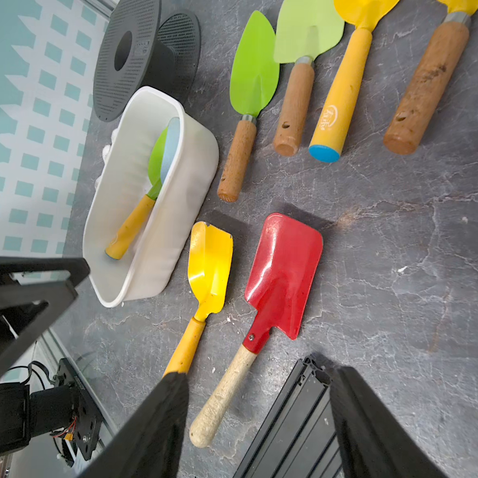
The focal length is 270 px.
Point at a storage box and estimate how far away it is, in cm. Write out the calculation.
Pixel: (189, 182)
Edge pixels: (99, 300), (183, 107)
Size in pixels = √((183 - 99)² + (300 - 107)²) = 210 px
Real size ≈ 24.4 cm
Distance = focal length · real size / size in pixels = 270 · 24.4 / 210 = 31.4 cm
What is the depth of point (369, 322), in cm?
20.5
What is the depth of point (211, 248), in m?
0.301
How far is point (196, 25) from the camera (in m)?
0.403
